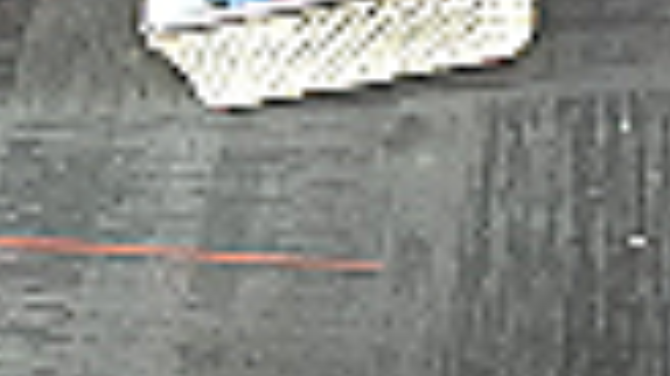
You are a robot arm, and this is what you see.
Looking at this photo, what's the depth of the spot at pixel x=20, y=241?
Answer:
The spot at pixel x=20, y=241 sits about 96.7 cm away.
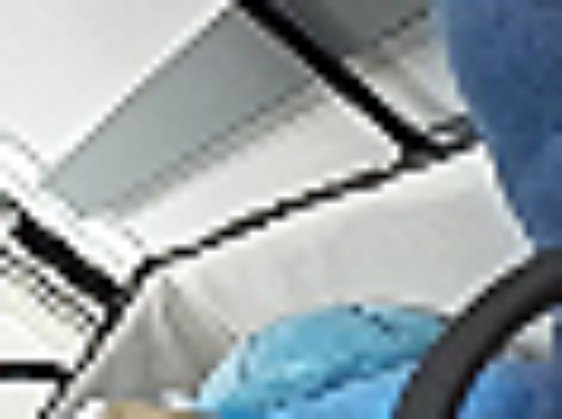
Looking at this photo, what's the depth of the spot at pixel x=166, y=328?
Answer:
The spot at pixel x=166, y=328 sits about 39.4 cm away.
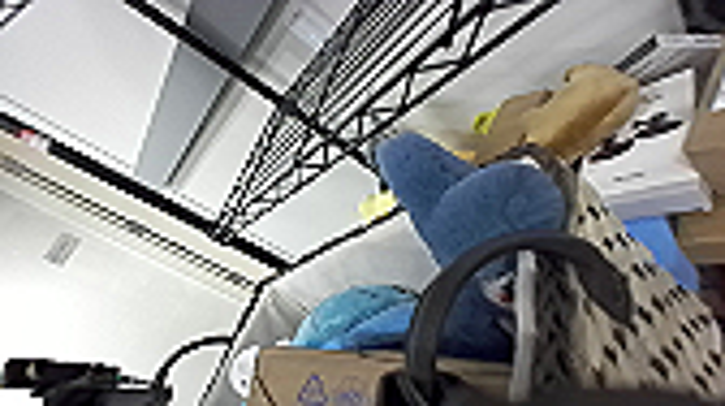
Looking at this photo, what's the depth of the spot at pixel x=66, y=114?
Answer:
The spot at pixel x=66, y=114 sits about 126.5 cm away.
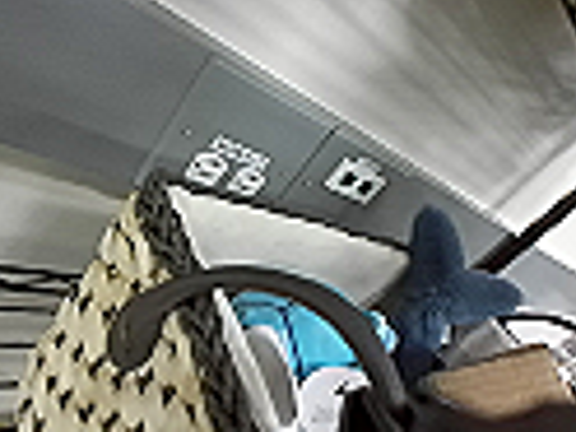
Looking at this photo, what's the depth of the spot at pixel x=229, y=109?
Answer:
The spot at pixel x=229, y=109 sits about 31.9 cm away.
